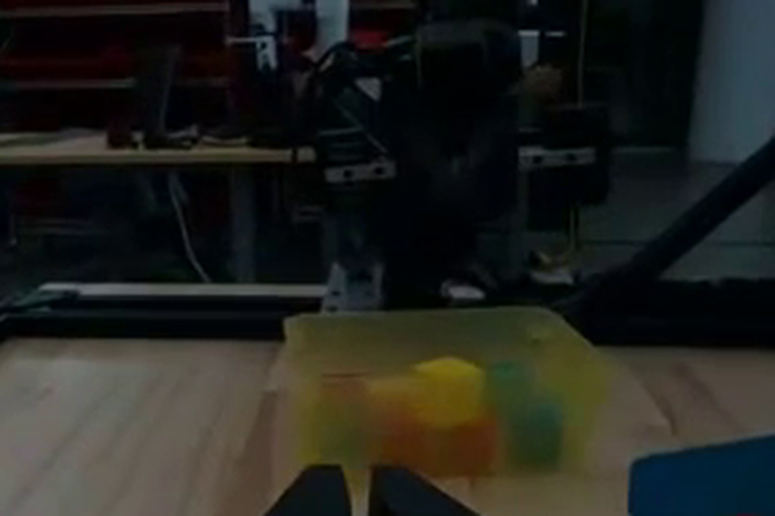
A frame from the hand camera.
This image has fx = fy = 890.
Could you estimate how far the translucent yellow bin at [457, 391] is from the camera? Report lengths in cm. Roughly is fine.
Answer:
51
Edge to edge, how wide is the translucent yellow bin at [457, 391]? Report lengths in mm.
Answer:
185
